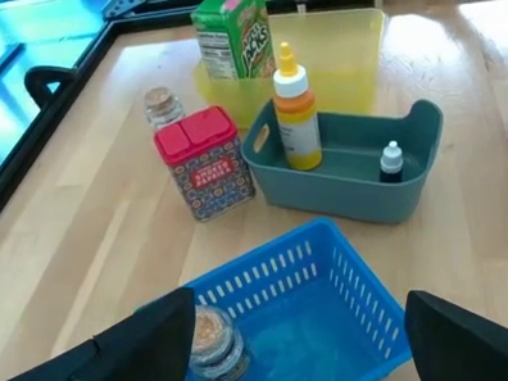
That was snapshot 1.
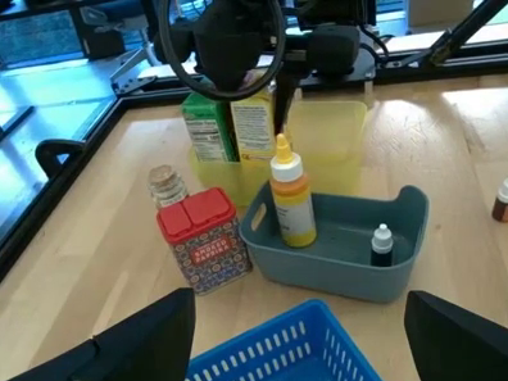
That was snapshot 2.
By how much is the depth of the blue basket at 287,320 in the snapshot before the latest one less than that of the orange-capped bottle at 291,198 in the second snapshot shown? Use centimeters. 6.5 cm
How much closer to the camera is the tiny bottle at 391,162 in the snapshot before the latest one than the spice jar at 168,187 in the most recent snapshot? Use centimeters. 11.7 cm
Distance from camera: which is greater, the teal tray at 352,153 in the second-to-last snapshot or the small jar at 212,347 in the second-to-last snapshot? The teal tray
